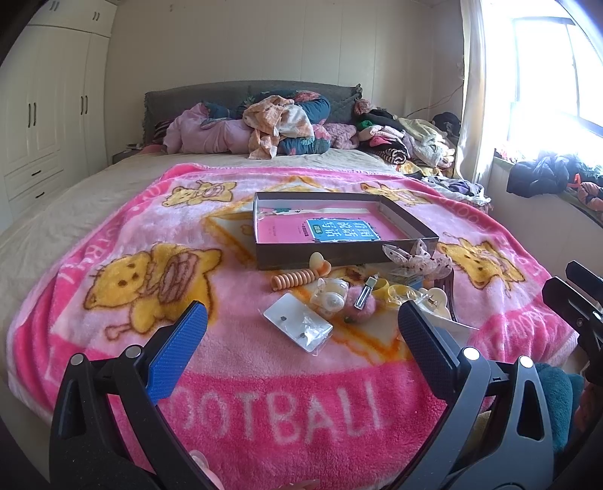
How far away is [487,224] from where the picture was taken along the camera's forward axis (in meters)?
0.48

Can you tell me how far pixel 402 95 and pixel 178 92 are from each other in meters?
2.39

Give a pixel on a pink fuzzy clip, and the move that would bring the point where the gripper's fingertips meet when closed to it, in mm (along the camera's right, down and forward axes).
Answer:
[361, 313], offset (63, 42, 96)

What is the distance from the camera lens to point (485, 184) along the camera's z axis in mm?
1473

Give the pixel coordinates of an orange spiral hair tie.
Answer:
(292,280)

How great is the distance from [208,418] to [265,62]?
8.466 feet

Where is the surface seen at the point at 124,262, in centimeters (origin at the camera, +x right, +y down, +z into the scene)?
(-27.7, 3.6, 28.7)

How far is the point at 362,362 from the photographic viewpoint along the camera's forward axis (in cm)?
19.7

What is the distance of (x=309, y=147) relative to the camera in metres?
1.30

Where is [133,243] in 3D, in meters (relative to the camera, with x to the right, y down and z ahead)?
(-0.301, 0.006, 0.341)

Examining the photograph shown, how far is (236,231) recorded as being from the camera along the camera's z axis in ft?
1.32

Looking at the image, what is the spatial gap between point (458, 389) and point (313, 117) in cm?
156.8

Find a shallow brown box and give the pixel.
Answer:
[409, 222]

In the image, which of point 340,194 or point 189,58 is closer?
point 340,194

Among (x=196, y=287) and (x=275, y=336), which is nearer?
(x=275, y=336)

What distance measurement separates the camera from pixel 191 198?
0.55m

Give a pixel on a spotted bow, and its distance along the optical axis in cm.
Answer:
(417, 258), 27.4 cm

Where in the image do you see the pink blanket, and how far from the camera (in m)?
[113, 234], 0.358 m

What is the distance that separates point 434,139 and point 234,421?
206.5cm

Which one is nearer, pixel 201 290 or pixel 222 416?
pixel 222 416

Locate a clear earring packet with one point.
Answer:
(298, 320)

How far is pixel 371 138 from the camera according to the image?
166.9 centimetres

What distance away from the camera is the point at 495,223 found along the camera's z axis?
469 mm
